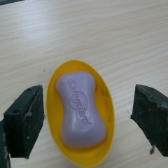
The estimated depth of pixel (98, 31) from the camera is 0.303 m.
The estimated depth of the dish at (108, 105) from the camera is 0.184 m.
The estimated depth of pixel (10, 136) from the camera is 0.070 m.
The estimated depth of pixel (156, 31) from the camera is 0.308 m.
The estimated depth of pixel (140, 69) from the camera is 0.266 m.
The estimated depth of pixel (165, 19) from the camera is 0.326 m.
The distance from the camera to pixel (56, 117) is 0.173 m.
